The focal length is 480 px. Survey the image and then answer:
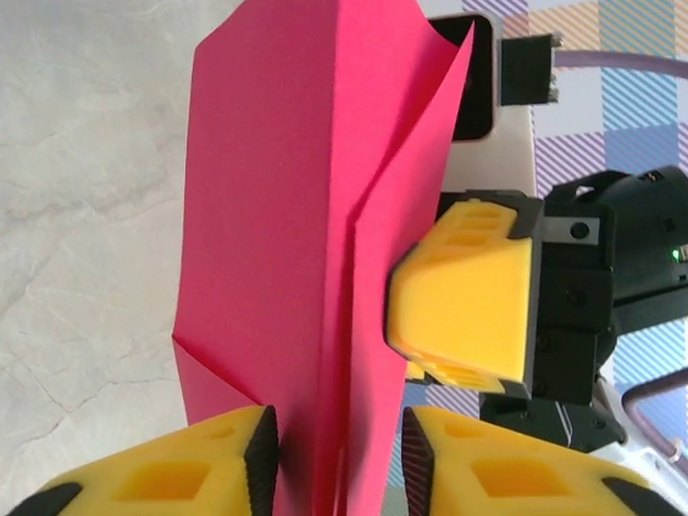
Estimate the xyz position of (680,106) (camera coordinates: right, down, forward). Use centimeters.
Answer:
(43.9, -19.8, 62.4)

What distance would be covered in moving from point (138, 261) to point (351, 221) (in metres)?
0.313

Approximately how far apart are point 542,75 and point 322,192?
11.0 centimetres

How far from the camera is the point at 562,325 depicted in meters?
0.163

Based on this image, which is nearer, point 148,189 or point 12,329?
point 12,329

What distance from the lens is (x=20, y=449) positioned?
0.259 meters

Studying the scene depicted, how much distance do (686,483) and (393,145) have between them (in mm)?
325

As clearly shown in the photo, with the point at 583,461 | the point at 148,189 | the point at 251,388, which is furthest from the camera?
the point at 148,189

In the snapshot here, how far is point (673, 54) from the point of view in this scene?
24.57 inches

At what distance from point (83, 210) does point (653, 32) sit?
713 mm

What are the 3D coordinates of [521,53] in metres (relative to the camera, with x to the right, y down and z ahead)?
(0.059, -0.068, 0.157)

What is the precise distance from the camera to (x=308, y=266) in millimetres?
92

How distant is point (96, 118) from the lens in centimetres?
32.3

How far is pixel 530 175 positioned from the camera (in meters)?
0.174

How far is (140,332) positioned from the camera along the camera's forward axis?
0.360 m

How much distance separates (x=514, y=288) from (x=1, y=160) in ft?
0.901

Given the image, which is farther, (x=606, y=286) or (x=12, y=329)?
(x=12, y=329)

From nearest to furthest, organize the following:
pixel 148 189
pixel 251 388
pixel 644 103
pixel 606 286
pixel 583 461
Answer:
pixel 583 461, pixel 251 388, pixel 606 286, pixel 148 189, pixel 644 103

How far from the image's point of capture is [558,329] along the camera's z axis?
16.2 centimetres

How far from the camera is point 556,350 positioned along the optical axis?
160 millimetres

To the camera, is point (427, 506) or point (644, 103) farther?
point (644, 103)

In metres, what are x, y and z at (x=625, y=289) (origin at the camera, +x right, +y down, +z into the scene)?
(0.130, 0.015, 0.223)
